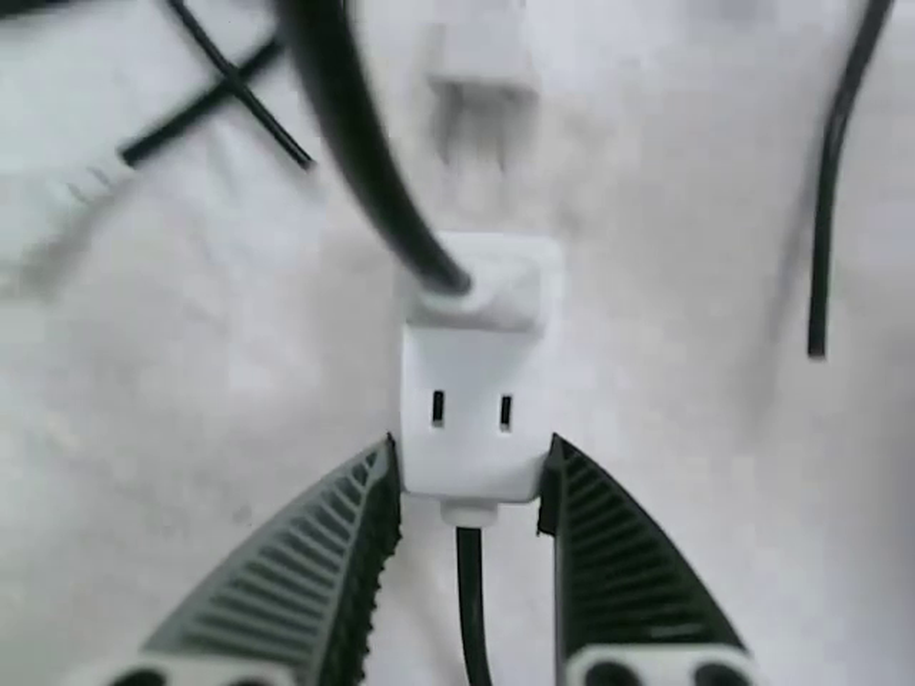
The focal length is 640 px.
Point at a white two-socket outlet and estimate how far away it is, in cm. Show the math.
Location: (478, 350)
Edges: (468, 509), (487, 234)
Apparent size = √((487 − 468)² + (509 − 234)²) = 276 px
Actual size ≈ 5.2 cm
Depth = focal length × actual size ÷ apparent size = 640 × 5.2 ÷ 276 = 12.1 cm
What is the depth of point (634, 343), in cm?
15.1
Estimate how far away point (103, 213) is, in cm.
16.7
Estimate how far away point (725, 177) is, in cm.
14.2
